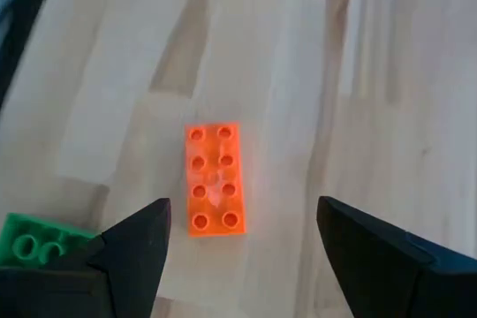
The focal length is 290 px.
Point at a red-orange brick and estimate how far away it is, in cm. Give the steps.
Pixel: (215, 179)
Edges: (210, 124), (217, 235)
Span in pixels = sqrt((217 - 210)^2 + (235 - 124)^2) = 111 px
True span: about 6.2 cm
Depth = focal length * true span / span in pixels = 290 * 6.2 / 111 = 16.2 cm
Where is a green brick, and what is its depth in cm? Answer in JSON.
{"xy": [34, 243], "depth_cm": 15.8}
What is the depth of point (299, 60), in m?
0.197
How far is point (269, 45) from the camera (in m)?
0.201
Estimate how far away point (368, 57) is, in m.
0.194
